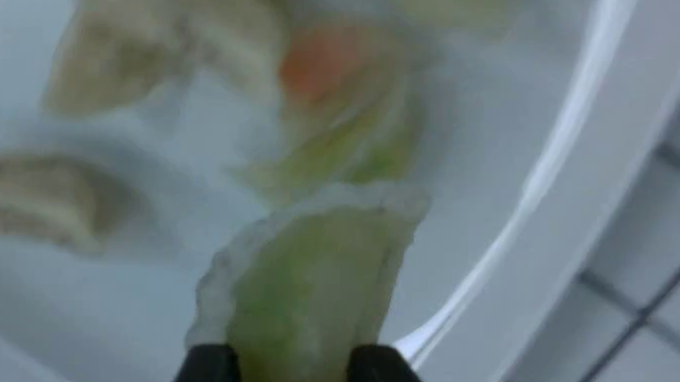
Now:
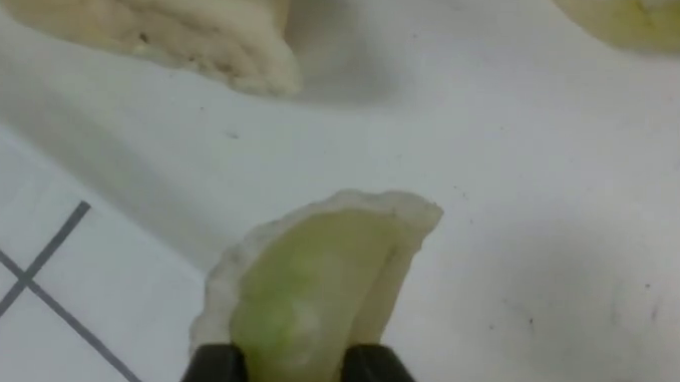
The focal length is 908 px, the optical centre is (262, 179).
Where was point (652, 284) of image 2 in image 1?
hidden
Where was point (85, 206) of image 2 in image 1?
out of view
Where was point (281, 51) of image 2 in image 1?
[86, 235]
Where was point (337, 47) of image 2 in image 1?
[136, 224]
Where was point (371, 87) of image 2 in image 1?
[159, 249]
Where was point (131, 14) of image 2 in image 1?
out of view
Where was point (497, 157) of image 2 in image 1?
hidden
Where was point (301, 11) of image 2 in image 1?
[111, 202]
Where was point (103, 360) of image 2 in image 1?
out of view
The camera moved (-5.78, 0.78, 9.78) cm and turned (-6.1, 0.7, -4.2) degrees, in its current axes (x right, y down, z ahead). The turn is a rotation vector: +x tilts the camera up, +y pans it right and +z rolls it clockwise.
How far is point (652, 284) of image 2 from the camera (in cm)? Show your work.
In image 1: hidden, so can't triangulate
Estimated depth: about 17.5 cm
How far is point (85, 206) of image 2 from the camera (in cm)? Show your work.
In image 1: out of view, so can't triangulate
Estimated depth: about 21.4 cm
